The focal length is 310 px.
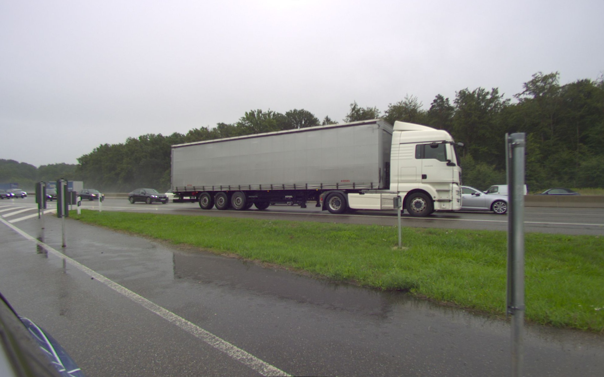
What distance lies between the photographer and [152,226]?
1205cm

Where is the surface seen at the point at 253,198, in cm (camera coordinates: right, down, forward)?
(-230, 54, 1636)

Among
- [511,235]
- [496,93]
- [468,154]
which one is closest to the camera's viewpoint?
[496,93]

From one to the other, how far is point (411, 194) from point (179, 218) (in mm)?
9684

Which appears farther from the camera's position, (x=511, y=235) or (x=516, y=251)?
(x=511, y=235)

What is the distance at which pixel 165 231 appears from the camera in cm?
1085

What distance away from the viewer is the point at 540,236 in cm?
712

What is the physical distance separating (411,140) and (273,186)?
272 inches

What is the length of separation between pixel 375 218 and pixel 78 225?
12016 mm

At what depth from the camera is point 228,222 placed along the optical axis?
38.0 feet

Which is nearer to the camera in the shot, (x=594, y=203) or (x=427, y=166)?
(x=427, y=166)

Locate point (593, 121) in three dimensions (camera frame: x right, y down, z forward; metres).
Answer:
(63.13, -13.76, 66.82)

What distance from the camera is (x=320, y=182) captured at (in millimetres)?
14673

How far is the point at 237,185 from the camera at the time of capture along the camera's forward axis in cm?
1723

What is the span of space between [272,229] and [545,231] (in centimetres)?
710

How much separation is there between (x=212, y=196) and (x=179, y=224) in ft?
20.8

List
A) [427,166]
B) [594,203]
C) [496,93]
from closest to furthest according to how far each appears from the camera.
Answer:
[496,93] → [427,166] → [594,203]

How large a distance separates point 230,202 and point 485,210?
13.1 metres

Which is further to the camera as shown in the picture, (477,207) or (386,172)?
(477,207)

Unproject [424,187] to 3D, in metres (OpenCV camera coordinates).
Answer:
(5.05, -0.02, 12.44)

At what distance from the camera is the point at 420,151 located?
12.3 metres

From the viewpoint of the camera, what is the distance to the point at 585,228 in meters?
8.08

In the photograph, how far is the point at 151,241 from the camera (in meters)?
9.10
